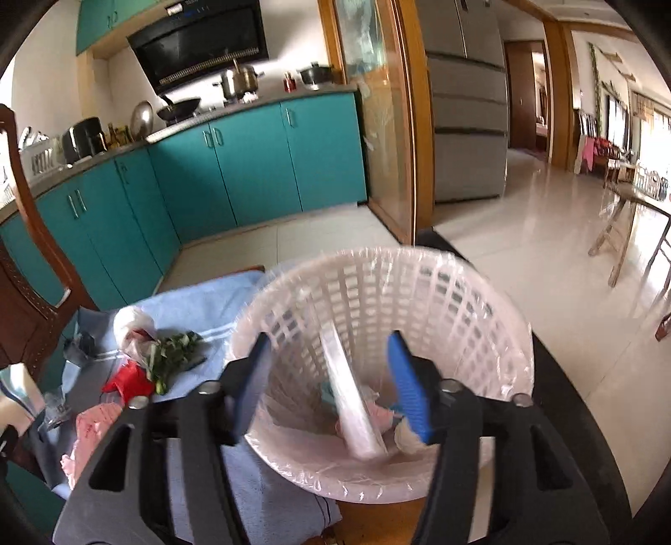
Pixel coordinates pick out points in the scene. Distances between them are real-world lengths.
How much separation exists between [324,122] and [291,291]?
131.0 cm

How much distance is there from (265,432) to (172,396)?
0.154m

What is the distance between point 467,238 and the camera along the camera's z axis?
1.198 m

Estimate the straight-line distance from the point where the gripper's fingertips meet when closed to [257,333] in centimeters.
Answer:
13.8

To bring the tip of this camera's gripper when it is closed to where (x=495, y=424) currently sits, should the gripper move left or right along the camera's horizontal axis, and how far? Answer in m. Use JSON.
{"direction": "right", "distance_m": 0.050}

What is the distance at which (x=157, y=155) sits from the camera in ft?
3.770

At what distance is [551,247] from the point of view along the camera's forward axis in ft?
3.476

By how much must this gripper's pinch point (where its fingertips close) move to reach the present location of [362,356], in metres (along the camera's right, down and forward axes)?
(0.045, 0.092, 0.246)

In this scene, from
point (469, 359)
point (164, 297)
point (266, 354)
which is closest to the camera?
point (266, 354)

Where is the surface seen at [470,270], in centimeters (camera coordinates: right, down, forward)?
(15.5, -0.2, 26.0)

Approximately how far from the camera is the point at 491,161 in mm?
1376

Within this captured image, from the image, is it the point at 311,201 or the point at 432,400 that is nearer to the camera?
the point at 432,400

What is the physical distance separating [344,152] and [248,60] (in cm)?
101.5

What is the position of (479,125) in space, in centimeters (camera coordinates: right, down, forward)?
(92.6, -91.4, 123.1)

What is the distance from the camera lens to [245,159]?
131.0 cm

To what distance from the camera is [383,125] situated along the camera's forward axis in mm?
1051

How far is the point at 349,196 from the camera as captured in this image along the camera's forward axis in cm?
157.7

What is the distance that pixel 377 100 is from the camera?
101.9 centimetres

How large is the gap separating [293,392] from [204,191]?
143.0cm

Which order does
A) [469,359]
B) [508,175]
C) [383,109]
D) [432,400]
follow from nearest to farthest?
[432,400] → [469,359] → [383,109] → [508,175]

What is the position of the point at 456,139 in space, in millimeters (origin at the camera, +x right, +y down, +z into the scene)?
(738, -787, 1264)

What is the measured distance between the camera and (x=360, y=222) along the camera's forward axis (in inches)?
57.82

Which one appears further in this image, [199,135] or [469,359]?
[199,135]

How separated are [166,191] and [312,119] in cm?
96.8

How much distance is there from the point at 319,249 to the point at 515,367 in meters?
1.165

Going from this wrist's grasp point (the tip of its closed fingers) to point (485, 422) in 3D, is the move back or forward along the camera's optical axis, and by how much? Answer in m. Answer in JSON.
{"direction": "back", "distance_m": 0.069}

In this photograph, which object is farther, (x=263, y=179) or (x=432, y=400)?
(x=263, y=179)
